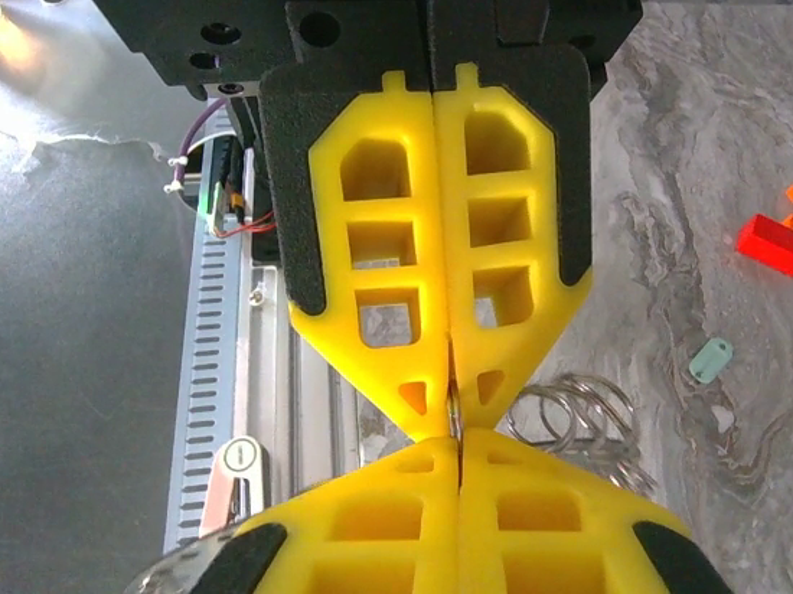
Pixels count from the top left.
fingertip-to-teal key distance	44.6 cm
